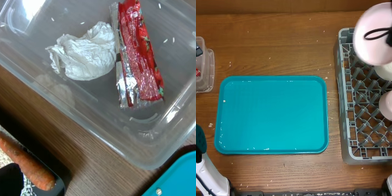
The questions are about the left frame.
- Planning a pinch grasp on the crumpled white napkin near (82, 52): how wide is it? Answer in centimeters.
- 5.5 centimeters
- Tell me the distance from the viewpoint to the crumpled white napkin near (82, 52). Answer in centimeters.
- 24.7 centimeters
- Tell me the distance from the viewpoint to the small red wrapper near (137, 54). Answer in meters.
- 0.238 meters
